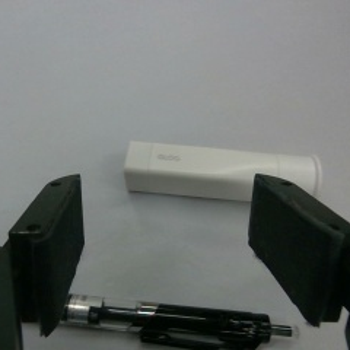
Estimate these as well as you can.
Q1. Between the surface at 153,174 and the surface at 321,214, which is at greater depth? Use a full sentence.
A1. As for the surface at 153,174 and the surface at 321,214, the farther away is the surface at 153,174.

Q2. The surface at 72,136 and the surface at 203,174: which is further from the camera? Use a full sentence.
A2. Comparing how far the surface at 72,136 and the surface at 203,174 are from the camera, the farther is the surface at 72,136.

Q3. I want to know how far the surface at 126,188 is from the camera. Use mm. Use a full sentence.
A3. By my estimate, the surface at 126,188 is 167 mm from the camera.

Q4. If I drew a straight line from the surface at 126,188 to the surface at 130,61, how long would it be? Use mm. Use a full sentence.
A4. From the surface at 126,188 to the surface at 130,61 it is 106 mm.

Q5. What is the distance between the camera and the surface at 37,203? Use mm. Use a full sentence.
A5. Seen from the camera, the surface at 37,203 lies at a depth of 79 mm.

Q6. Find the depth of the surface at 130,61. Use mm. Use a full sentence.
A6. The estimated depth of the surface at 130,61 from the camera is 225 mm.

